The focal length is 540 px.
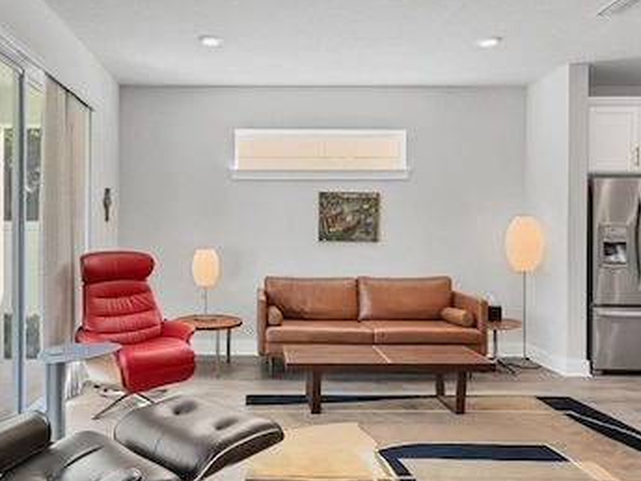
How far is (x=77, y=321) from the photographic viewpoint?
4.04m

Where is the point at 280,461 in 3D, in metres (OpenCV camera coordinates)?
(-0.23, 1.20, 2.90)

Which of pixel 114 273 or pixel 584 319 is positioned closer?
pixel 114 273

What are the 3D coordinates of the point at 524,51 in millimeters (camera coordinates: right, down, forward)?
(1643, -1558, 4658)

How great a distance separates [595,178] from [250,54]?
333 centimetres

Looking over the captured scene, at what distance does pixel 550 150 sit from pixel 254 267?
10.00 feet

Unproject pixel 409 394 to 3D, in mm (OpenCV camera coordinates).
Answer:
(664, 1200, 4302)

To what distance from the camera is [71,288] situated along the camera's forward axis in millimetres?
3887

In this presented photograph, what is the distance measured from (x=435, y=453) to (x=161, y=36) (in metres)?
3.41

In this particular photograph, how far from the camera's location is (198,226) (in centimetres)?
540

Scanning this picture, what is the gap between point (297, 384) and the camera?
14.6 ft

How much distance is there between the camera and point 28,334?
343 centimetres

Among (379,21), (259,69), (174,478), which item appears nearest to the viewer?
(174,478)

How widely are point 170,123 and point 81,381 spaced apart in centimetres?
269

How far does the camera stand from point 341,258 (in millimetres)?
5587

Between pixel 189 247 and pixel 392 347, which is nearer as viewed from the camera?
pixel 392 347

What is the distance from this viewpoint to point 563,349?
5.12m

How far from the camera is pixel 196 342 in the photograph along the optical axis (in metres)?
5.36

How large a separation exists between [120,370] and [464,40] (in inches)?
139

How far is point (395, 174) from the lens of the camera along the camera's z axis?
5.60m

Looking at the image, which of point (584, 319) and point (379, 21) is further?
point (584, 319)

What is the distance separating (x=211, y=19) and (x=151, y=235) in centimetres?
246

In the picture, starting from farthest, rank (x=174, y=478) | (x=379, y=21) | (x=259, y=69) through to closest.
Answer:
(x=259, y=69) → (x=379, y=21) → (x=174, y=478)
